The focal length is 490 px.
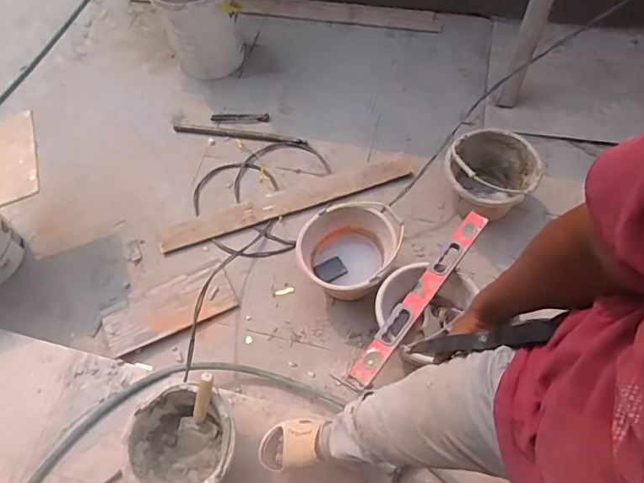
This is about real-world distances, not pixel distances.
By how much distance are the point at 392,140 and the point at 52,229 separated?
1212 millimetres

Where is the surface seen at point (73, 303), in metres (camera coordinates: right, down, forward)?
(-0.776, 0.193, 1.520)

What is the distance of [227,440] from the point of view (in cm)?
109.1

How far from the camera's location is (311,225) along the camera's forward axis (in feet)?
4.688

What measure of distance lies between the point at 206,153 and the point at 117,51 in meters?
0.679

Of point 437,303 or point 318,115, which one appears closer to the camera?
point 437,303

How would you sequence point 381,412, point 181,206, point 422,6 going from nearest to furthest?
point 381,412
point 181,206
point 422,6

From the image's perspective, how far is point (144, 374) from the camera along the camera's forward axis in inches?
52.26

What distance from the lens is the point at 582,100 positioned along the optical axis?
5.994ft

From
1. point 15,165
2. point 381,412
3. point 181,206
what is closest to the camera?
point 381,412

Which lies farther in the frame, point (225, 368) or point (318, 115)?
point (318, 115)

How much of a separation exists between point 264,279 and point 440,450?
37.58 inches

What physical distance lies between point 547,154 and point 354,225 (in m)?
0.787

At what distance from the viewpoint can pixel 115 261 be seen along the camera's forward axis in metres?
1.590

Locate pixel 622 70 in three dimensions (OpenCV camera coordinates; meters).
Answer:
(1.141, -0.652, 1.896)

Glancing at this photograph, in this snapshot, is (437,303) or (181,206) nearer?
(437,303)

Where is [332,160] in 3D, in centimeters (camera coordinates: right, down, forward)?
(3.4, -28.5, 171.5)

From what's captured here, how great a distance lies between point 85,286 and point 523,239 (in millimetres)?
1407

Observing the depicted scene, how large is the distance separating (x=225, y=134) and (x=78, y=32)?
2.878 feet

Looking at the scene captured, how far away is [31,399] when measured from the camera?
1.299 m

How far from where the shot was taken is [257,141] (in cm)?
176.6

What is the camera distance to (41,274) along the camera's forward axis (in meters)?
1.566

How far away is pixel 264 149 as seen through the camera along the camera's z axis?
1752mm
